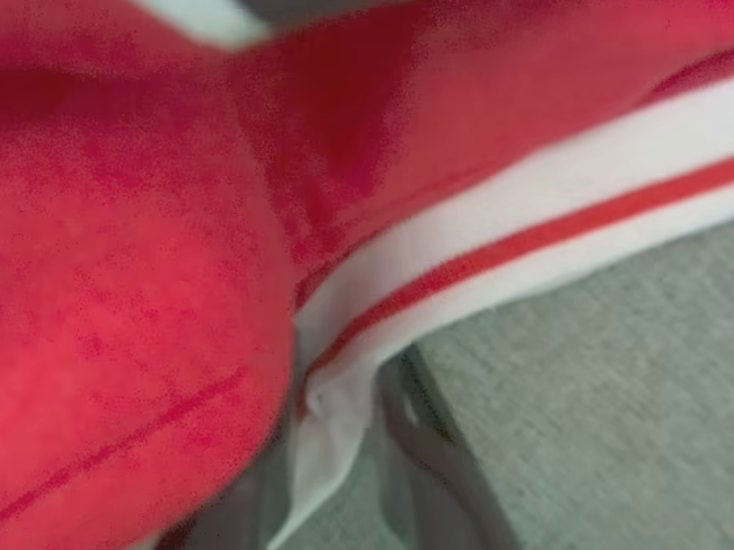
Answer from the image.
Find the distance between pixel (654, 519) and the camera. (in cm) Roughly 9.8 cm from the viewpoint.
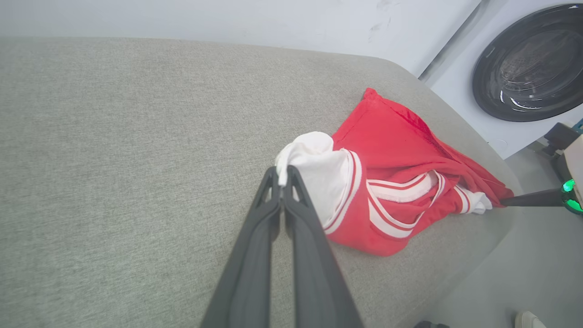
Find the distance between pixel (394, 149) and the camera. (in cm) Roughly 32.2 cm from the viewpoint.
